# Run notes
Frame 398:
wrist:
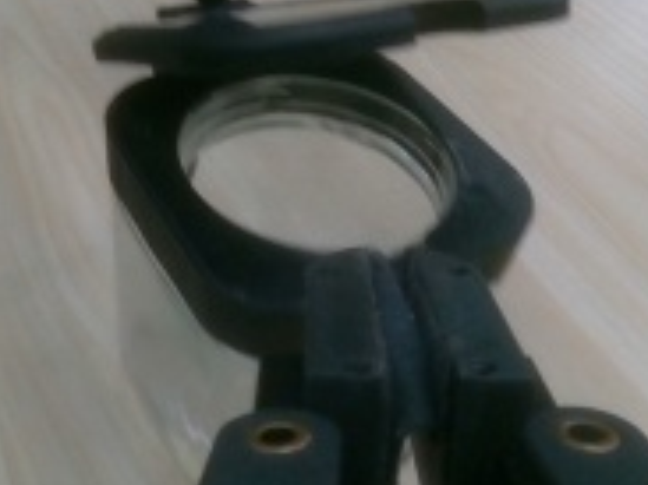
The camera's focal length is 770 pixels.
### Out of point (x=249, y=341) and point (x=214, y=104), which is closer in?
point (x=249, y=341)

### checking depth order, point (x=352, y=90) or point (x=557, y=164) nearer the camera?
point (x=352, y=90)

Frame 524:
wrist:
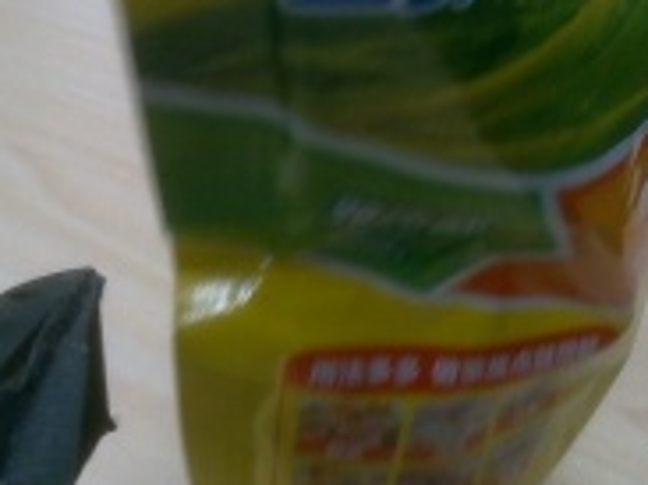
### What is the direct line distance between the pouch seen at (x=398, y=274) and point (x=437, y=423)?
2.5 cm

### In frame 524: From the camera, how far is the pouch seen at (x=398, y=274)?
9.8 cm

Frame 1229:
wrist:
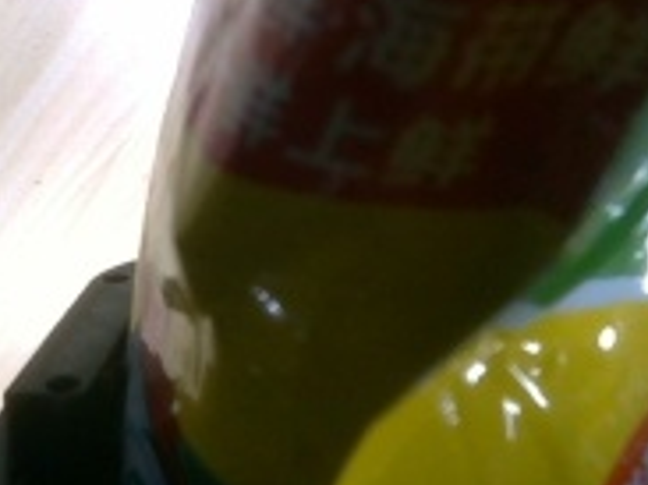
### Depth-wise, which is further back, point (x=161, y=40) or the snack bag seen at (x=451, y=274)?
point (x=161, y=40)

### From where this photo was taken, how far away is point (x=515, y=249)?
6.2 cm

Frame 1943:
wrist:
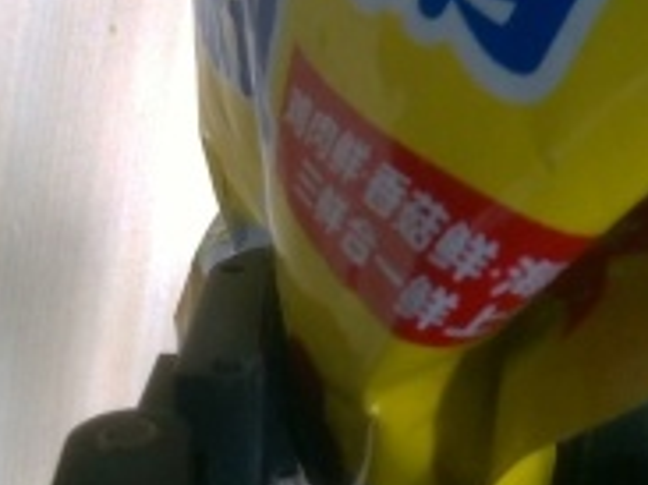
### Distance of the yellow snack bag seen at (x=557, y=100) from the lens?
4.9 cm

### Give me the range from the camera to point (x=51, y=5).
19.3 cm

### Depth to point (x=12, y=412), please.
19.9 cm

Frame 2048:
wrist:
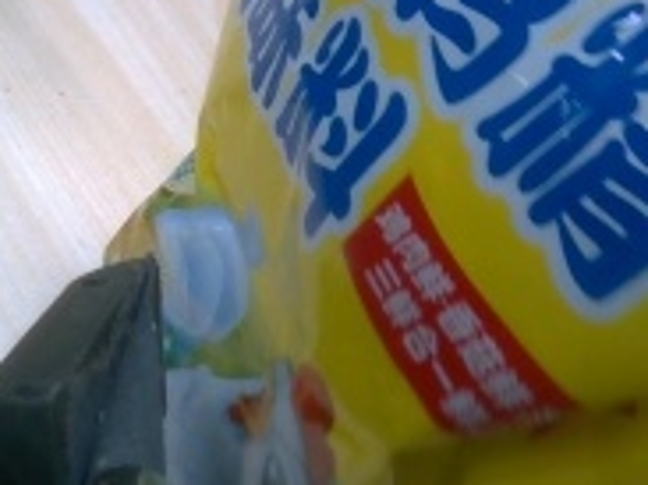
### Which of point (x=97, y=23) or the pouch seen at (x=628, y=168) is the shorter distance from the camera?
the pouch seen at (x=628, y=168)

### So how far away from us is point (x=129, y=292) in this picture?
9.0 cm

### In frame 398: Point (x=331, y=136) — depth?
18.1 cm

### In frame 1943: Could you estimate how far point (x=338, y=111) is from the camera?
6.2 cm

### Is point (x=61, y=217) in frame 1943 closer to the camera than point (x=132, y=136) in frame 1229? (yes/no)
yes

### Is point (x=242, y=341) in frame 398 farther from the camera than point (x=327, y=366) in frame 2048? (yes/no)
yes

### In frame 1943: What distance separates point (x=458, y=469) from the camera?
7.2 cm

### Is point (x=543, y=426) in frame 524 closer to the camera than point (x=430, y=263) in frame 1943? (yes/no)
no

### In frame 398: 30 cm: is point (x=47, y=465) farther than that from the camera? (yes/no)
no

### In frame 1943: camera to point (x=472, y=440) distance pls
7.1 cm

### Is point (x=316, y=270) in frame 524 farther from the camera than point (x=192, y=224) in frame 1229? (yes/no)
yes

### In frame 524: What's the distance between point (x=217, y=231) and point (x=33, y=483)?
4.0 cm

